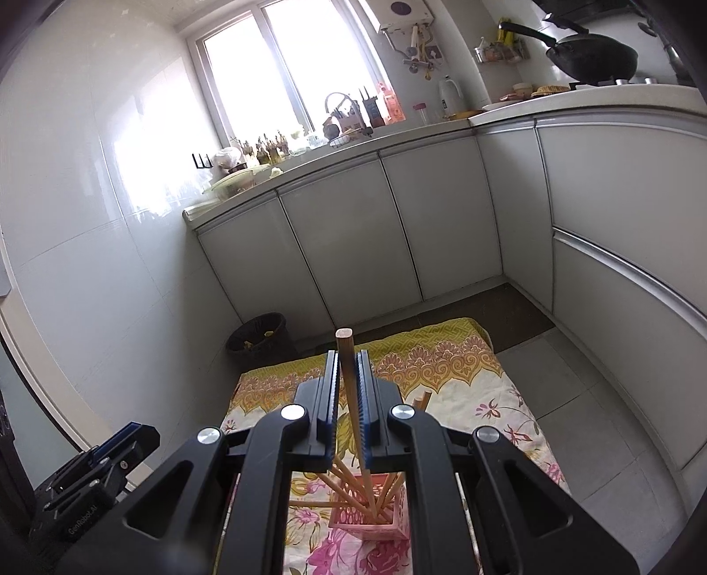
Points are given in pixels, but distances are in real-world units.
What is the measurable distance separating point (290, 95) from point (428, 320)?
151.6cm

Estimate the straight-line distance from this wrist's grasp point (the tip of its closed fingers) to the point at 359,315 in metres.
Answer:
1.060

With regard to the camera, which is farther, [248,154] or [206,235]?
[248,154]

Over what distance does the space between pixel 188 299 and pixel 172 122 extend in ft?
2.930

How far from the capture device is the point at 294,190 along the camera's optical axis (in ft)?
3.126

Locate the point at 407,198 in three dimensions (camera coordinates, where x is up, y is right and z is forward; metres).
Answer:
(0.355, 0.221, 0.974)

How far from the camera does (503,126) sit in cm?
65.5

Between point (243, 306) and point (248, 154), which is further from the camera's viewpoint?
point (248, 154)

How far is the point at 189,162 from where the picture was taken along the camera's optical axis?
1056mm

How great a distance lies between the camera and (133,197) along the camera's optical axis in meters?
0.664

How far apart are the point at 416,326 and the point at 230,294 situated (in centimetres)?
82.7

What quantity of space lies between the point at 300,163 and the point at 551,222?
4.228ft

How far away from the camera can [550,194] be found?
58.1 centimetres

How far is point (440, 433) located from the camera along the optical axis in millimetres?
68

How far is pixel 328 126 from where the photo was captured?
4.429ft

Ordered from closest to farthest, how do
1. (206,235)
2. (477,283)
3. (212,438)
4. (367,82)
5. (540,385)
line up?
1. (212,438)
2. (540,385)
3. (206,235)
4. (477,283)
5. (367,82)

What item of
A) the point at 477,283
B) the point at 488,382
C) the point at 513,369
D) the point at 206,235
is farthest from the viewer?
the point at 477,283

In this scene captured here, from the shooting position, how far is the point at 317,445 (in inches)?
2.77

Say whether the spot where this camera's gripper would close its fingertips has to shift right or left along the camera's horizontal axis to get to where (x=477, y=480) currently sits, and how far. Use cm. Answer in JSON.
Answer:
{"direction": "right", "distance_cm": 3.4}

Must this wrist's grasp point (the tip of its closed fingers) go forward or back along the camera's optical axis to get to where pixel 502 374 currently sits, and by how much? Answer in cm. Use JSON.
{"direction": "forward", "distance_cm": 29.8}

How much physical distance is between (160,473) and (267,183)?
3.352 feet

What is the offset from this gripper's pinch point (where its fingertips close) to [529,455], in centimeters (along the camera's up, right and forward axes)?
(-19.7, 25.8, 14.4)

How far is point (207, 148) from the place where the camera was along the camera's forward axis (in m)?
1.250

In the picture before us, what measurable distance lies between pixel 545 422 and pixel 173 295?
1.219 m

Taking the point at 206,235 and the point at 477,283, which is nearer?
the point at 206,235

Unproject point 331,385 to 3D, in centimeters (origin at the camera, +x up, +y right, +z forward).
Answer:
(-3.5, -0.6, 9.9)

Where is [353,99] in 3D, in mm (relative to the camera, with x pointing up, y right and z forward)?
(1100, 26, 1273)
